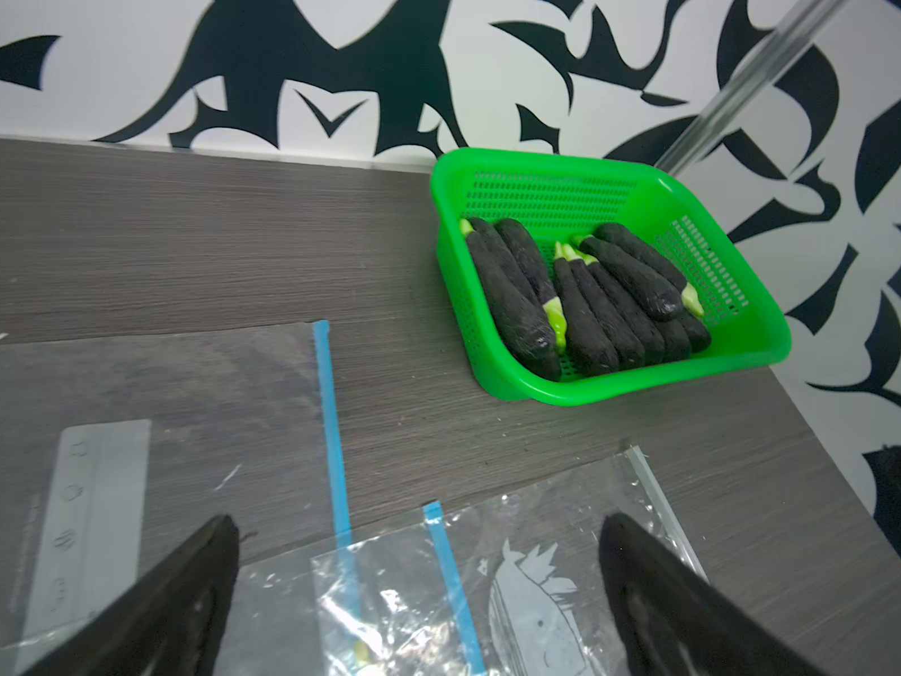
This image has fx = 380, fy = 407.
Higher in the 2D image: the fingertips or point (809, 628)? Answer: the fingertips
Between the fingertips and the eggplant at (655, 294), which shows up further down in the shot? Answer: the fingertips
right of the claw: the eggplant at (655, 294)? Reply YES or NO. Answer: YES
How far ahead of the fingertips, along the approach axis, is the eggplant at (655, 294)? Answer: ~32.3 cm
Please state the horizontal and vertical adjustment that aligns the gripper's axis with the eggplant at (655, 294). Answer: right: 26.9 cm, down: 7.1 cm
